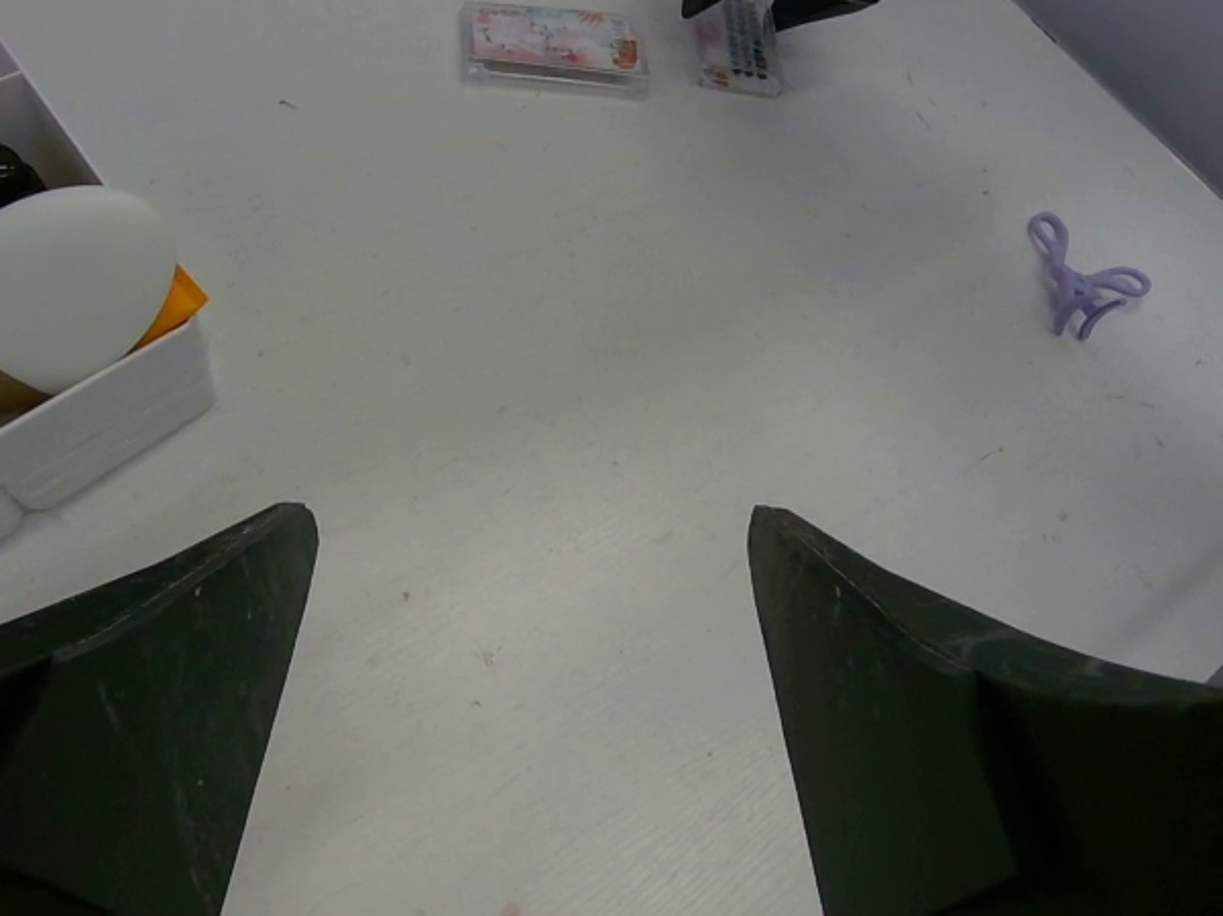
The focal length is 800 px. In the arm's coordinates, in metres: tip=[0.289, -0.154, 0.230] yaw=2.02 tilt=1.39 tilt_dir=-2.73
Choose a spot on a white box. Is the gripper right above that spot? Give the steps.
White box: at (45, 456)
Spot straight below the gripper: (438, 713)
Gap right in the image ≈ -0.159 m
Gap up in the image ≈ 0.079 m
Image right, in the arm's axes = (cos(yaw), sin(yaw)) = (cos(2.02), sin(2.02)) = (-0.434, 0.901)
Image up, in the arm's axes = (-sin(yaw), cos(yaw)) = (-0.901, -0.434)
Move = gap right · image right + gap up · image up = -0.159 · (-0.434, 0.901) + 0.079 · (-0.901, -0.434) = (-0.002, -0.178) m
Goal = tip + move = (0.289, -0.154) + (-0.002, -0.178) = (0.287, -0.332) m
Distance to move = √((-0.002)² + (-0.178)²) = 0.178 m
Lined up (within 0.02 m)? 0.178 ≥ 0.02, so no
